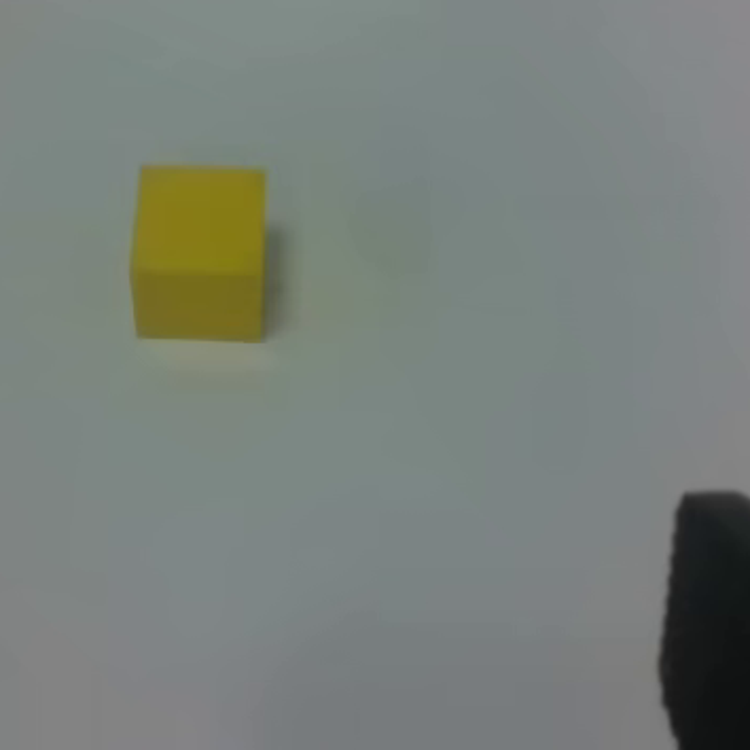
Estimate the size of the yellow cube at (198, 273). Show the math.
Physical size ≈ 5.3 cm
Edges: (198, 168), (198, 337)
Apparent size = 337 - 168 = 169 px
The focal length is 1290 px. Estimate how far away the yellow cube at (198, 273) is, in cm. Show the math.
Distance = focal length · physical size / apparent size = 1290 · 5.3 / 169 = 40.5 cm
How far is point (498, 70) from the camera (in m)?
0.48
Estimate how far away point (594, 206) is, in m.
0.44
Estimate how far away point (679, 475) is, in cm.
38.1
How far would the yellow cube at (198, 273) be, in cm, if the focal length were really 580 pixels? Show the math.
Distance = focal length · physical size / apparent size = 580 · 5.3 / 169 = 18.2 cm
